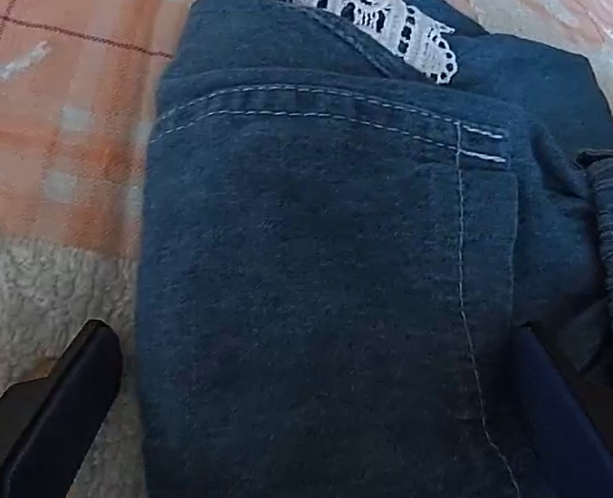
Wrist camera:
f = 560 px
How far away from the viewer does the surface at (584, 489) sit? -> 7.5 cm.
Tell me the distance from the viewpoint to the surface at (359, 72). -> 12.8 cm.
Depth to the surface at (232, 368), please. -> 9.5 cm.
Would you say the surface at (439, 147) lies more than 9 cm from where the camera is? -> Yes.
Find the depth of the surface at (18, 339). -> 10.6 cm.
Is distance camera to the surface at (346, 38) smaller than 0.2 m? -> Yes.
